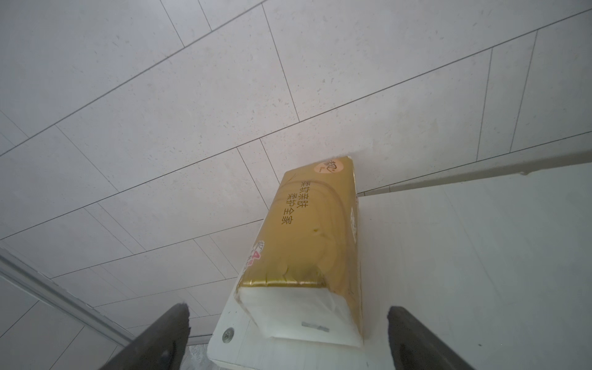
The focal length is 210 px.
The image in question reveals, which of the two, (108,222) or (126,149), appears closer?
(126,149)

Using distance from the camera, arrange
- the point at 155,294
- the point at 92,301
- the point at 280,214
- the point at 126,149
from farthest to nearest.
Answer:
the point at 92,301
the point at 155,294
the point at 126,149
the point at 280,214

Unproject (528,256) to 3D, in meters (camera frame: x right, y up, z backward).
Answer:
(0.183, -0.043, -0.157)

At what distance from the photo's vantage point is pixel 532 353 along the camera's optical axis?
121mm

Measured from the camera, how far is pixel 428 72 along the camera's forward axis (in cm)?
23.2

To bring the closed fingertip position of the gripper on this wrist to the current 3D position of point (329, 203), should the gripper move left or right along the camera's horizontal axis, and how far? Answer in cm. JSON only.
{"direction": "right", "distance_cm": 3.5}

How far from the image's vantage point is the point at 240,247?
42.4cm

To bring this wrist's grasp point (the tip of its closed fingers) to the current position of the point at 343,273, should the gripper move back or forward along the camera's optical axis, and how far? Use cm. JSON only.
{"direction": "forward", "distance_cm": 3.5}

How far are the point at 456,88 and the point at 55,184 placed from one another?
0.63m

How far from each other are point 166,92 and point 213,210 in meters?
0.18

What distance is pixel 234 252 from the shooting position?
43.4cm

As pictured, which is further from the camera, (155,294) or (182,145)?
(155,294)

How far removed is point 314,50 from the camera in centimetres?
23.0

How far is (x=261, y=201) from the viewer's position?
0.35 m

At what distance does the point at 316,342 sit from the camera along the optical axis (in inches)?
6.50

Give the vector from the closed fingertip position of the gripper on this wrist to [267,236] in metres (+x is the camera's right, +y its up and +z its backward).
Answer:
(-0.016, 0.021, -0.065)

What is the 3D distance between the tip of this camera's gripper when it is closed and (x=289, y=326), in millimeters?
77

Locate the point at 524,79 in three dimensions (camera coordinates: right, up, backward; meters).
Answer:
(0.263, 0.120, -0.229)

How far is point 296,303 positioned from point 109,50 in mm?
334

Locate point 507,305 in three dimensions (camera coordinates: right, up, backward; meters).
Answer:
(0.151, -0.069, -0.141)

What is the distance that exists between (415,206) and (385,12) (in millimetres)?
191

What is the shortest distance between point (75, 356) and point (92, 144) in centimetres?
62.8

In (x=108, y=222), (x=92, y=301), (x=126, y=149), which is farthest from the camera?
(x=92, y=301)

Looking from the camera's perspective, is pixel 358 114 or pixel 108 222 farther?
pixel 108 222

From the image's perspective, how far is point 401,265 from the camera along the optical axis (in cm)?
19.0

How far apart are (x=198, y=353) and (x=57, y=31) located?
27.34 inches

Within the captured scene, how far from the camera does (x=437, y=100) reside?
0.25 m
